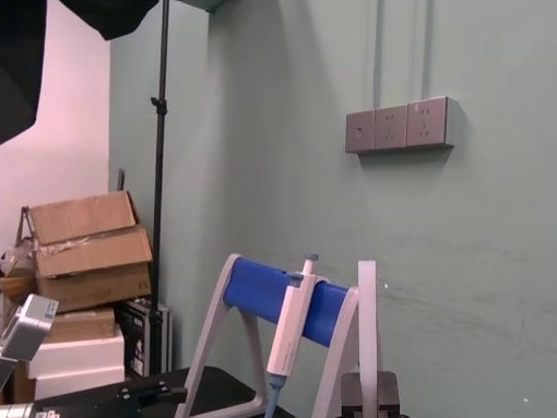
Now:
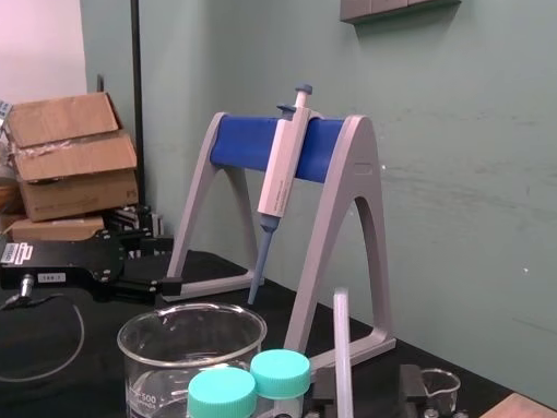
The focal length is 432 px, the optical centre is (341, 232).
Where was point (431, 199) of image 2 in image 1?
[432, 321]
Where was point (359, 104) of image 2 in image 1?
[362, 226]
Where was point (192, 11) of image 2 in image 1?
[211, 125]
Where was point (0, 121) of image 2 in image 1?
[48, 324]
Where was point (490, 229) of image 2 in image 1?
[490, 357]
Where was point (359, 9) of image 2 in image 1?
[363, 144]
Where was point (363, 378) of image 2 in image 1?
out of view
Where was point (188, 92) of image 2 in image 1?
[203, 195]
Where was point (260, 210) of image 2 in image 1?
[269, 368]
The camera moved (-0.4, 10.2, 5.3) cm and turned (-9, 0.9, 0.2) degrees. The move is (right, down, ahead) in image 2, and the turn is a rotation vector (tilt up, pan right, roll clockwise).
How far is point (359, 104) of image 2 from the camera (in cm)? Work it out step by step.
In image 1: (362, 226)
Lens distortion: small
Without the rotation = (362, 226) rotated by (9, -0.9, -0.2) degrees = (355, 157)
Shift in y = 157 - 104 = 53 px
Pixels from centre = 157 - 232 = -75 px
Depth = (focal length * move down - pixels from centre * move ahead) / shift = (432 * 10.2 - (-75) * 5.3) / 53 = (4406.4 - (-397.5)) / 53 = 4803.9 / 53 = 90.6 cm
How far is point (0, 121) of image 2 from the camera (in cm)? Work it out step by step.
In image 1: (48, 324)
Lens distortion: small
Without the rotation = (48, 324) rotated by (9, -0.9, -0.2) degrees = (44, 256)
Shift in y = 256 - 121 = 135 px
Pixels from centre = 256 - 232 = 24 px
Depth = (focal length * move down - pixels from centre * move ahead) / shift = (432 * 10.2 - 24 * 5.3) / 135 = (4406.4 - 127.2) / 135 = 4279.2 / 135 = 31.7 cm
